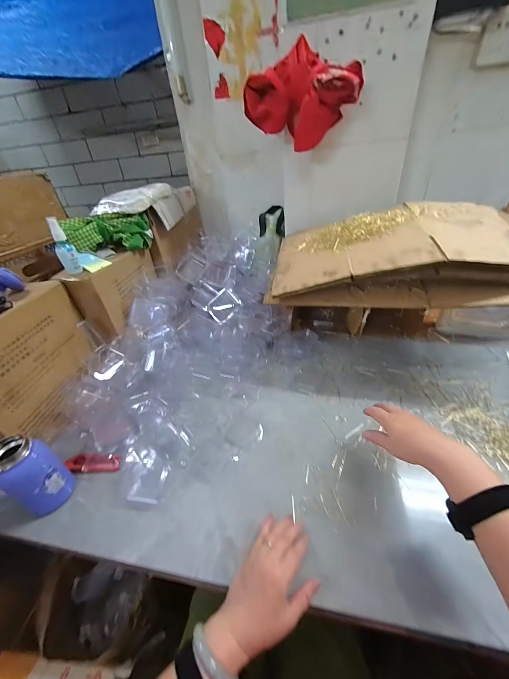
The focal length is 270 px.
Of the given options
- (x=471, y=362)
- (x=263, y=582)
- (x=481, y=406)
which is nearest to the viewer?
(x=263, y=582)

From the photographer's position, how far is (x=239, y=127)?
35.53 inches

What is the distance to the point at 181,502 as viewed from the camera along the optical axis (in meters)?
0.452

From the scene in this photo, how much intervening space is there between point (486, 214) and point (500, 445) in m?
0.552

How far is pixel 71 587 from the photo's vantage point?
22.93 inches

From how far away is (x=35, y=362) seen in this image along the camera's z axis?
0.538 metres

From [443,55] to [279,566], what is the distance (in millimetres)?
1209

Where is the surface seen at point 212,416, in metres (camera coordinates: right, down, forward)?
(-0.094, 0.172, 0.593)

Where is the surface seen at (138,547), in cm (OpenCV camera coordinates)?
(-18.1, 32.3, 41.0)

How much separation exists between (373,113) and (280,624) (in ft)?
3.541

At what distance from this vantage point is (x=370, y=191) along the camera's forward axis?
0.825 m

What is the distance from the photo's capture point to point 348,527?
0.406 m

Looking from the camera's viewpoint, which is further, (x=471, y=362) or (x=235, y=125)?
(x=235, y=125)

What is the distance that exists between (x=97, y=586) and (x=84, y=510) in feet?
1.137

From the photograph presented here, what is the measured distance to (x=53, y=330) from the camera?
580mm

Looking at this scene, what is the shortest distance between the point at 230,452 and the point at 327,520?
0.662 ft

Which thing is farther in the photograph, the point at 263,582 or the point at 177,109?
the point at 177,109

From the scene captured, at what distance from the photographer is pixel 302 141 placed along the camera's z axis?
0.689 meters

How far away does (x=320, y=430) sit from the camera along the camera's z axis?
542 millimetres

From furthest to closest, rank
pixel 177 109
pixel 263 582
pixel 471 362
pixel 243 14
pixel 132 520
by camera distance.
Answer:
pixel 177 109 → pixel 243 14 → pixel 471 362 → pixel 132 520 → pixel 263 582

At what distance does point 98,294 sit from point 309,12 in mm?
866

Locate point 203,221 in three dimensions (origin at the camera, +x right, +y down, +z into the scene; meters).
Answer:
(-0.215, -0.492, 1.117)

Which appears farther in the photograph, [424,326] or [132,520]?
[424,326]
